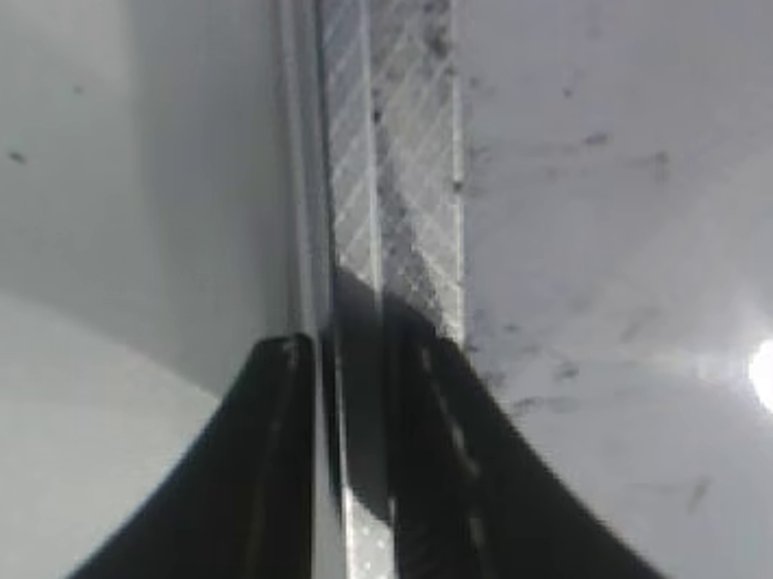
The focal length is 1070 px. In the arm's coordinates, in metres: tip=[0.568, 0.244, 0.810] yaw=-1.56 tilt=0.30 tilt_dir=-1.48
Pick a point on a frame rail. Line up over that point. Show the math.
Frame rail: at (379, 40)
Where the gripper would land: (358, 446)
Error right in the image ~ 0.002 m
Error up in the image ~ 0.046 m
Image right, in the arm's axes = (cos(yaw), sin(yaw)) = (cos(-1.56), sin(-1.56)) = (0.011, -1.000)
Image up, in the arm's axes = (-sin(yaw), cos(yaw)) = (1.000, 0.011)
Move = error right * image right + error up * image up = 0.002 * (0.011, -1.000) + 0.046 * (1.000, 0.011) = (0.046, -0.001) m
New position = tip + move = (0.568, 0.244) + (0.046, -0.001) = (0.614, 0.243) m
Length of the move = sqrt(0.046**2 + (-0.001)**2) = 0.046 m
Lined up already (within 0.02 m)? 0.046 >= 0.02, so no
